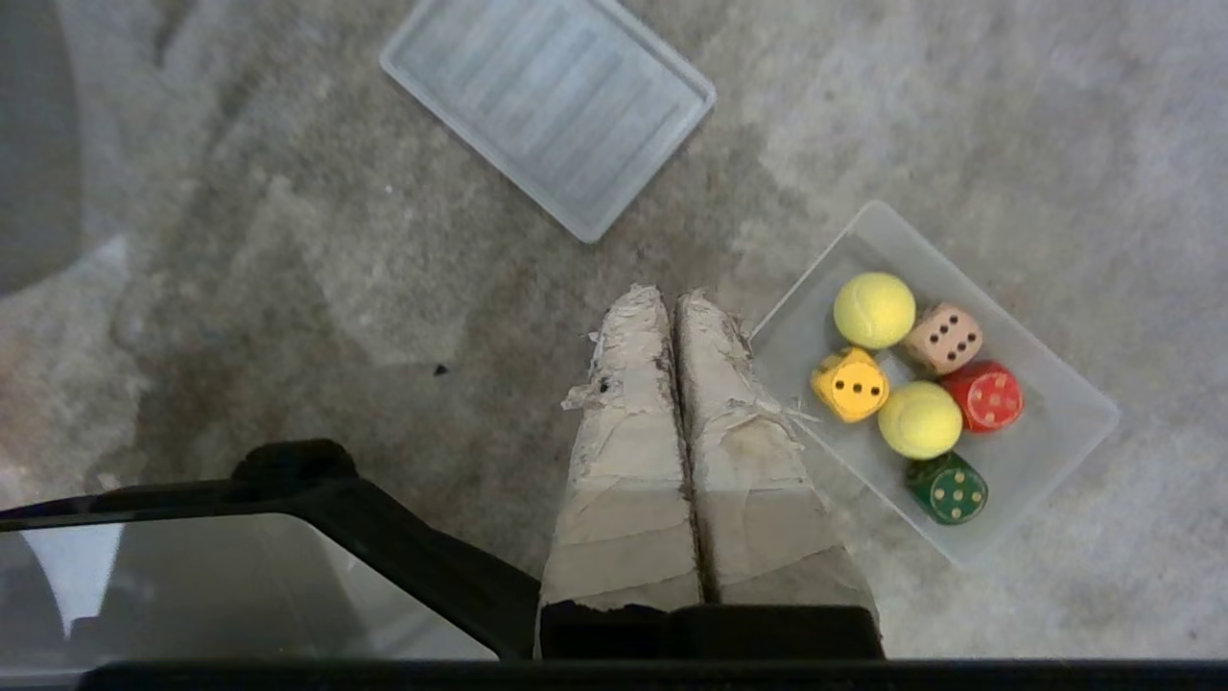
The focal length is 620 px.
(1) Width of the yellow die near (846, 380) please. Give it in inches. Roughly is fine. Tell me briefly.
Solution: About 2 in, judging by the image.
